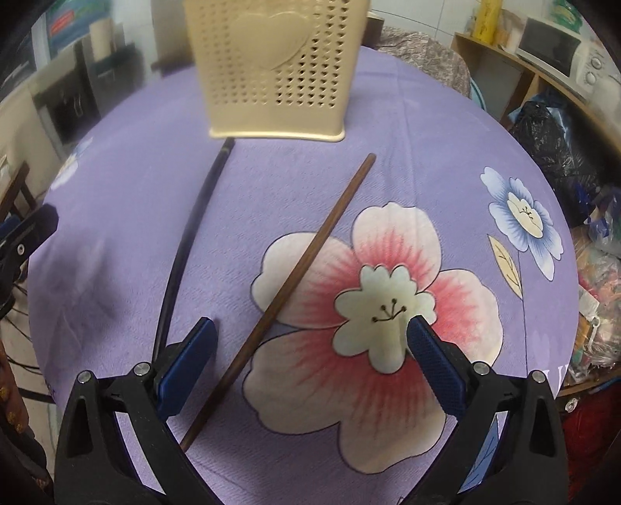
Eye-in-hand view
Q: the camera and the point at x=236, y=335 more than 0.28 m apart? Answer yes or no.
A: No
